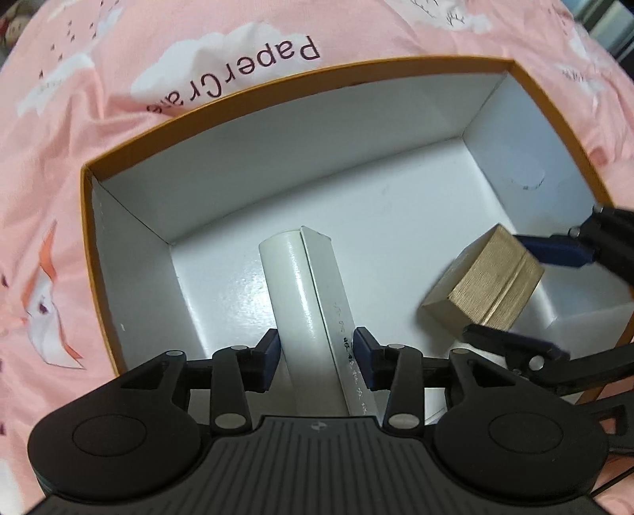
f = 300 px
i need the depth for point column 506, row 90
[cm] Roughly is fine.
17cm
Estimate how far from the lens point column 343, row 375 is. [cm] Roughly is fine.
13cm
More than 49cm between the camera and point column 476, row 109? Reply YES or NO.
NO
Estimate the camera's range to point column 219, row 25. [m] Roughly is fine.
0.19m
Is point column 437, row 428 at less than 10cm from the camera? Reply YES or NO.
YES
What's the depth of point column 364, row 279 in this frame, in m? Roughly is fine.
0.22m
